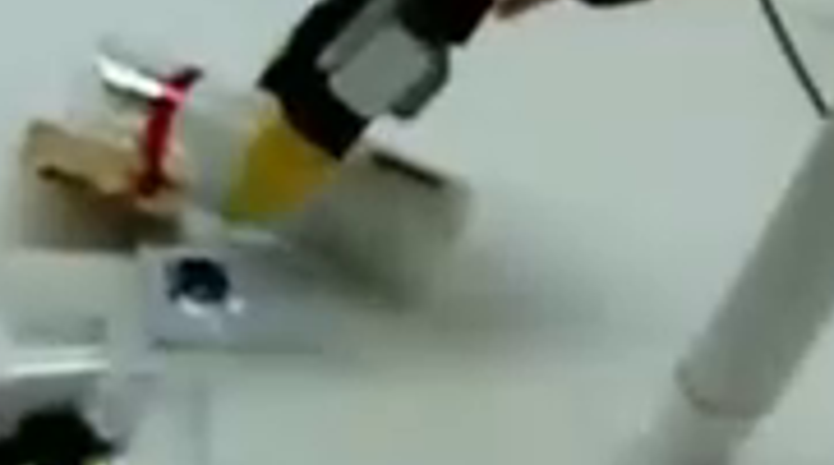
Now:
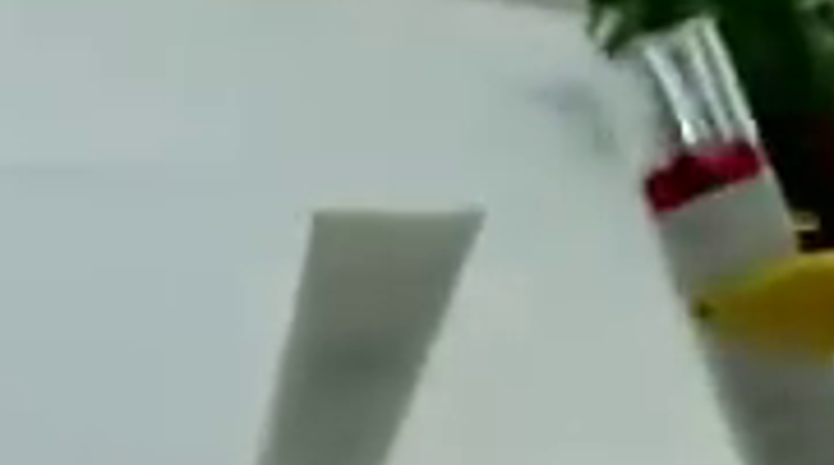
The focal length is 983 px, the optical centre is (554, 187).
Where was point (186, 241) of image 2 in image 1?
[551, 89]
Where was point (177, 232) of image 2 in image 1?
[541, 80]
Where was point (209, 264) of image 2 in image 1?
[577, 112]
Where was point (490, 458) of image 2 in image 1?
out of view
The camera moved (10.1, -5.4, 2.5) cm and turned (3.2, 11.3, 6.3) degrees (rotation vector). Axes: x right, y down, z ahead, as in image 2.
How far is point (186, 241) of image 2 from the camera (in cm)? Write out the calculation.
Same point in image 1: (551, 89)
Lens distortion: too large to triangulate
Depth by eye ≈ 57.9 cm
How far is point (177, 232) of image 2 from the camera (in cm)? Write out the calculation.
Same point in image 1: (541, 80)
Lens distortion: too large to triangulate
Depth by eye ≈ 58.2 cm
